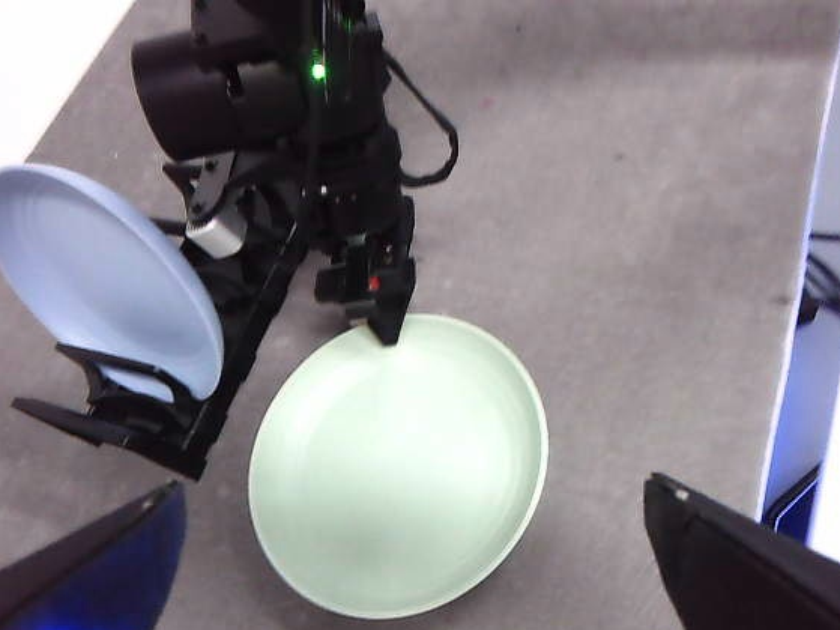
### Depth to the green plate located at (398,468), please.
45.1 cm

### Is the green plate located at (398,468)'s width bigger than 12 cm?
yes

